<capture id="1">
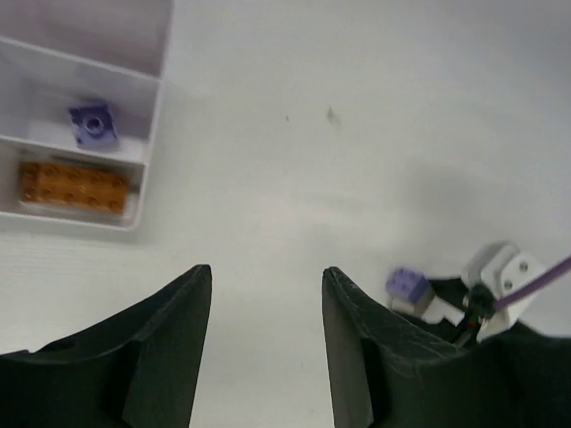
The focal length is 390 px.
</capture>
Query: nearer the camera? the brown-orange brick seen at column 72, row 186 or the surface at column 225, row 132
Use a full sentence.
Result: The brown-orange brick seen at column 72, row 186 and the surface at column 225, row 132 differ in depth, and the closer of them is the brown-orange brick seen at column 72, row 186.
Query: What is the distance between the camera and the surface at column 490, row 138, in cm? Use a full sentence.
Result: The surface at column 490, row 138 has a depth from the camera of 49.1 cm.
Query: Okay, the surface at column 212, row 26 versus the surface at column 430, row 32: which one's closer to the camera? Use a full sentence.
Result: The surface at column 212, row 26 and the surface at column 430, row 32 differ in depth, and the closer of them is the surface at column 212, row 26.
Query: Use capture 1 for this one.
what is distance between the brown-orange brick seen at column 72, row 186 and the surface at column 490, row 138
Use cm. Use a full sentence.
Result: distance from the brown-orange brick seen at column 72, row 186 to the surface at column 490, row 138 is roughly 47.0 cm
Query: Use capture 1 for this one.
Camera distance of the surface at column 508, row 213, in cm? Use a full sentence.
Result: The surface at column 508, row 213 lies at roughly 50.8 cm from the camera.
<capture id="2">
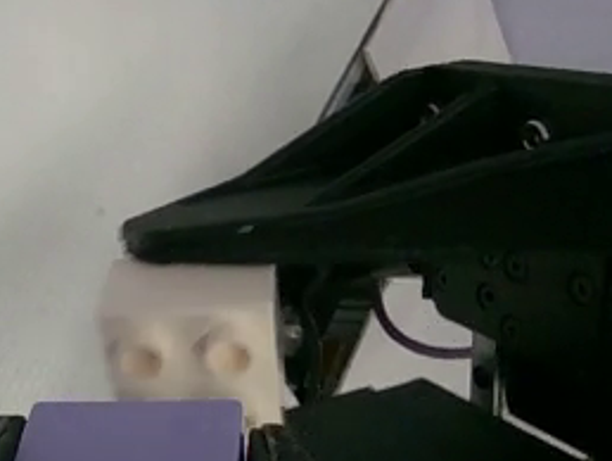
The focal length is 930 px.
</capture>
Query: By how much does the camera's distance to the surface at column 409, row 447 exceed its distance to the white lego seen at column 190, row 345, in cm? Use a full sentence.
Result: Subtracting the depth of the white lego seen at column 190, row 345 from that of the surface at column 409, row 447 gives 3.4 cm.
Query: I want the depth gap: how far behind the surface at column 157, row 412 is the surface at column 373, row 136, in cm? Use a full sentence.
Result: The surface at column 373, row 136 is farther from the camera than the surface at column 157, row 412 by 7.7 cm.
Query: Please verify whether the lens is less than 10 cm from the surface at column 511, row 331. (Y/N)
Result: N
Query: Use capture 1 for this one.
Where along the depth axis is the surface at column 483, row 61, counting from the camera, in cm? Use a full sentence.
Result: The picture puts the surface at column 483, row 61 at a depth of 48.2 cm.
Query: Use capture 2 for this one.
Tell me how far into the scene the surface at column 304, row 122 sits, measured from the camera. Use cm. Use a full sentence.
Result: As far as I can tell, the surface at column 304, row 122 is 55.3 cm from the camera.
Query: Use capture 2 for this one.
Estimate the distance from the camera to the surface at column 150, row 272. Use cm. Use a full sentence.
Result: The surface at column 150, row 272 sits 17.3 cm from the camera.
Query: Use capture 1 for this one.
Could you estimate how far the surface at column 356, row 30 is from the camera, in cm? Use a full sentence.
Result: The range from the camera to the surface at column 356, row 30 is 41.4 cm.
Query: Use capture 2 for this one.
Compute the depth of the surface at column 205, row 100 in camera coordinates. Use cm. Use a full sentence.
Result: Seen from the camera, the surface at column 205, row 100 lies at a depth of 47.3 cm.
